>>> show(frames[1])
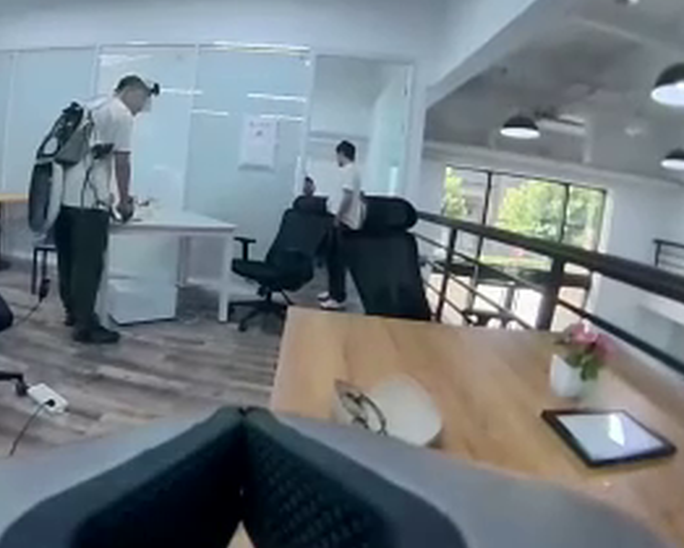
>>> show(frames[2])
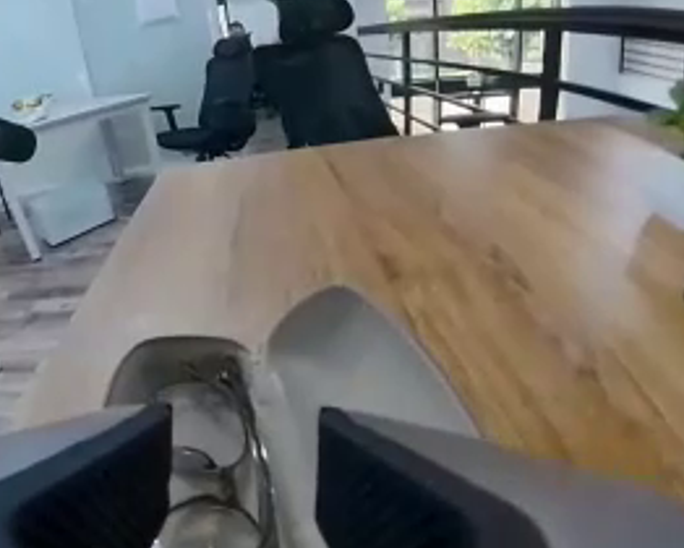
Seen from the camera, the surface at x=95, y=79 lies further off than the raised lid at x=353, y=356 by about two hundred twenty-four centimetres.
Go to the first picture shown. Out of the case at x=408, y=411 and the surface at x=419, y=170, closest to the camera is the case at x=408, y=411.
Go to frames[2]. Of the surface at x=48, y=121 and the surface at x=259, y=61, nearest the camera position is the surface at x=259, y=61.
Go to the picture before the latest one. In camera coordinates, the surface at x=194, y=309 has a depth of three hundred five centimetres.
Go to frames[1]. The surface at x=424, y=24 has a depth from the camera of three hundred twenty-five centimetres.
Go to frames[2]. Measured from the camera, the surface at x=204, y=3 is two hundred thirty-eight centimetres away.
